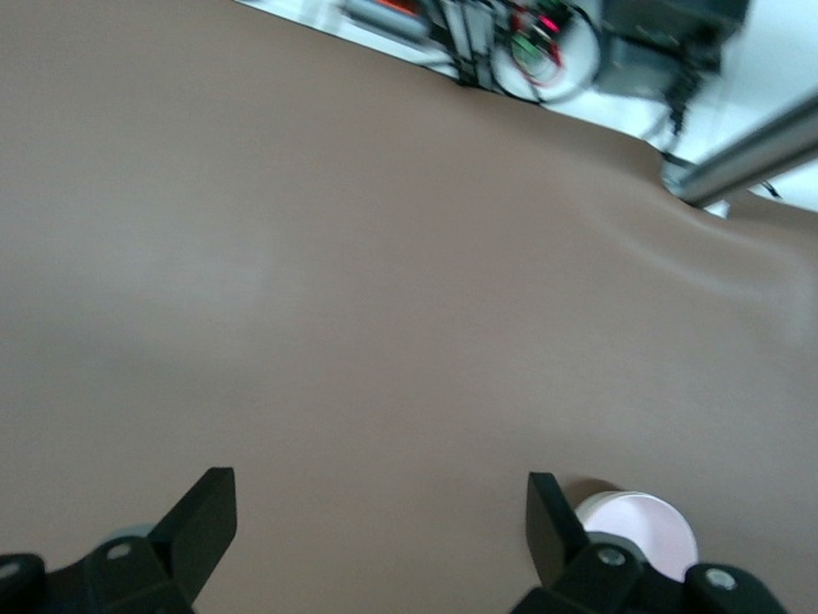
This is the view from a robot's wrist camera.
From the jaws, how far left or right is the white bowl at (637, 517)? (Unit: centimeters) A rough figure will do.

right: 24 centimeters

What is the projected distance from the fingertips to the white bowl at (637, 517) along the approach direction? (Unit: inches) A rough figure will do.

13 inches

